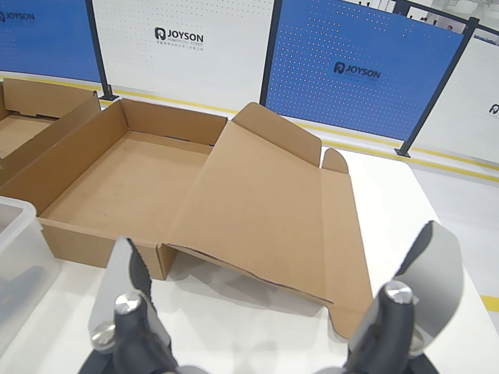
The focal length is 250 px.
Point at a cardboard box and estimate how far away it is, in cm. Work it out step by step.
Pixel: (252, 205)
Edge pixels: (48, 150), (361, 237)
Span in the image = sqrt((361 - 48)^2 + (237 - 150)^2) = 325 px
Physical span ≈ 48.3 cm
Depth = focal length * physical span / span in the image = 250 * 48.3 / 325 = 37.2 cm
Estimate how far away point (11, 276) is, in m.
0.211
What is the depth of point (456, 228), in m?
1.798
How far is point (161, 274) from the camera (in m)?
0.289
